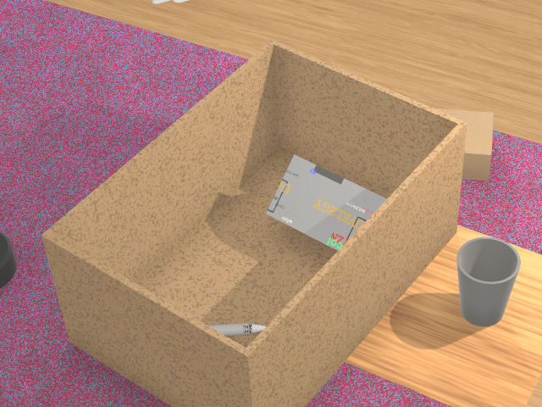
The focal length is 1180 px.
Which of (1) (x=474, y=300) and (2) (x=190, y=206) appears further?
(2) (x=190, y=206)

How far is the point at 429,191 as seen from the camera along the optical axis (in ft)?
4.097

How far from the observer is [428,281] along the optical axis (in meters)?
1.325

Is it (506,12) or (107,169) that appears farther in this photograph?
(506,12)

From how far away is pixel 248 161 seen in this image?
1.431 metres

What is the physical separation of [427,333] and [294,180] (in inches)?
8.95

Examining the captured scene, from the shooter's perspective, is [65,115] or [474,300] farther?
[65,115]

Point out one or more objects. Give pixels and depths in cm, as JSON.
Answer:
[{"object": "cup", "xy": [486, 267], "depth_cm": 128.0}]

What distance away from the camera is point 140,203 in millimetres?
1276

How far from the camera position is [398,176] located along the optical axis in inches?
53.92

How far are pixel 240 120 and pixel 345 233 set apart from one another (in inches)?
7.57

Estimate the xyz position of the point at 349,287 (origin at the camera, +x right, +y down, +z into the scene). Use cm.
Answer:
(7.8, 8.3, 117.6)

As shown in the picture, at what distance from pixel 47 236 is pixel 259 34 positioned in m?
2.000

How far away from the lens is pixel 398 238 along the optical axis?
4.040 feet

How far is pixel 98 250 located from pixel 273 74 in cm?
31.0

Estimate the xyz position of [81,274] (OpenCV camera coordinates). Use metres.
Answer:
(-0.187, 0.070, 1.163)

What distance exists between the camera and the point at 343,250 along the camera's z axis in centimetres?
113.4

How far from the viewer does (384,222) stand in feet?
3.874
